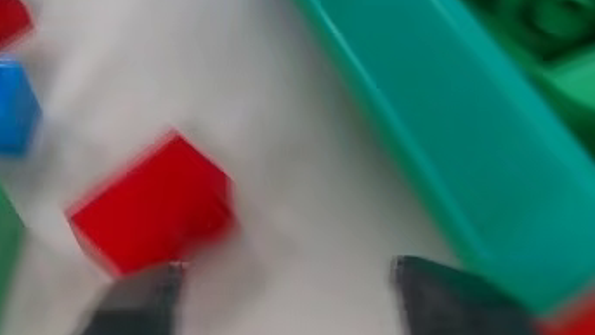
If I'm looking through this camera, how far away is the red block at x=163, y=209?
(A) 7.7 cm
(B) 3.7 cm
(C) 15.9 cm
C
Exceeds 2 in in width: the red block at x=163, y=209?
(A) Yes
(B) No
B
